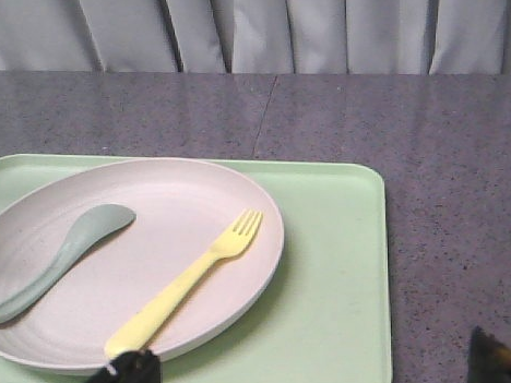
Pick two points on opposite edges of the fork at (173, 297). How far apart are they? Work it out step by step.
Real span ≈ 15.7 cm
Endpoints: (110, 358), (262, 213)
Apparent span = √((262 - 110)² + (358 - 213)²) = 210 px
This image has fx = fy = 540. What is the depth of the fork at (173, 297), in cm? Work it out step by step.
Depth = focal length · real span / apparent span = 540 · 15.7 / 210 = 40.4 cm
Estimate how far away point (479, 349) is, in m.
0.11
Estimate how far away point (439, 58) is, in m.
0.67
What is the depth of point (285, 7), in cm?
65.6
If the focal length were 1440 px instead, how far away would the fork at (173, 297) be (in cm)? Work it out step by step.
Depth = focal length · real span / apparent span = 1440 · 15.7 / 210 = 107.7 cm
